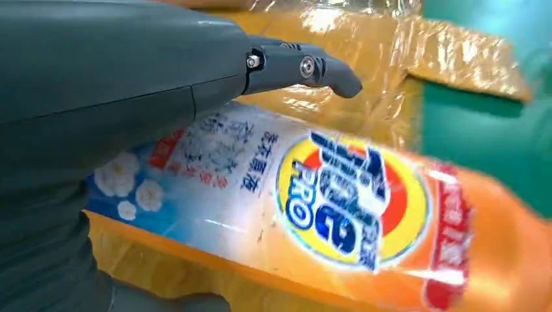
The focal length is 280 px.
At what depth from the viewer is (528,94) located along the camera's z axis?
0.837ft

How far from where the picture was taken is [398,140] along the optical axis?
8.77 inches

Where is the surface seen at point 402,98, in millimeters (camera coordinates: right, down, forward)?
(109, -53, 249)

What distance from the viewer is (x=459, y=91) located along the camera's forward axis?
258 millimetres

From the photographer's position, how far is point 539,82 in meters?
0.267

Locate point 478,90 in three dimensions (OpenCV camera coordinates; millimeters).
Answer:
(182, -62, 254)

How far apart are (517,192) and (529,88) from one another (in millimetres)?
130

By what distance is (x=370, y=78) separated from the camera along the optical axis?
0.262 metres

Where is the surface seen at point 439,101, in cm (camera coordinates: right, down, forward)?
(14.2, -5.1, 24.9)

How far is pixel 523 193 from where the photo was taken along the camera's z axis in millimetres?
194

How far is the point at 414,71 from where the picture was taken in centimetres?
26.5

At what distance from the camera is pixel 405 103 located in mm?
245

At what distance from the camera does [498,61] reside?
279mm
